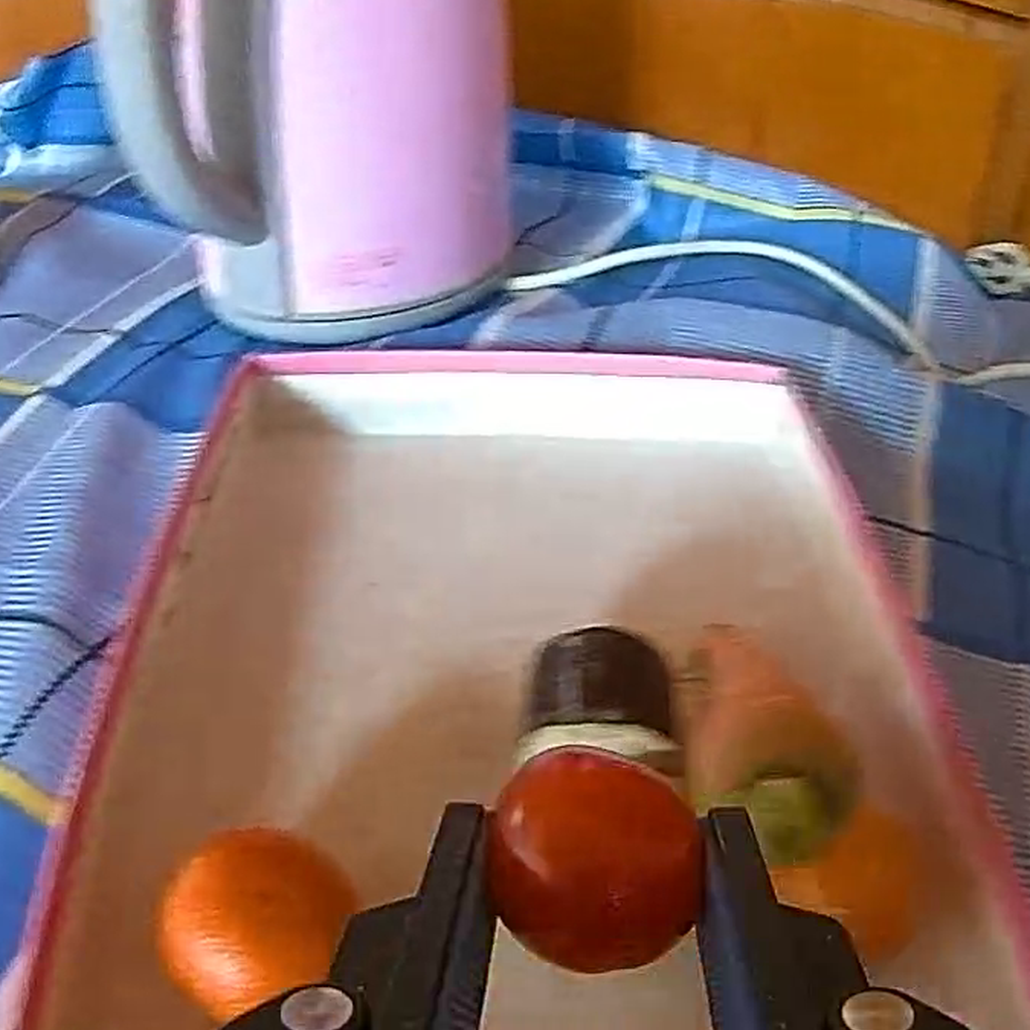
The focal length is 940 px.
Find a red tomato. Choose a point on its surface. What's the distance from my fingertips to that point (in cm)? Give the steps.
Where the fingertips would meet: pixel (587, 831), depth ≈ 13.1 cm
Red tomato: pixel (594, 861), depth ≈ 10.7 cm
Forward = object depth − fingertip depth = 10.7 − 13.1 = -2.4 cm
Right of the fingertips ≈ 0.1 cm
Down from the fingertips ≈ -0.2 cm
Total distance = √(forward² + right² + down²) = √((-2.4)² + 0.1² + (-0.2)²) = 2.4 cm
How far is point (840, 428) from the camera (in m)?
0.354
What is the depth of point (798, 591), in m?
0.274
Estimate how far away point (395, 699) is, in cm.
23.2
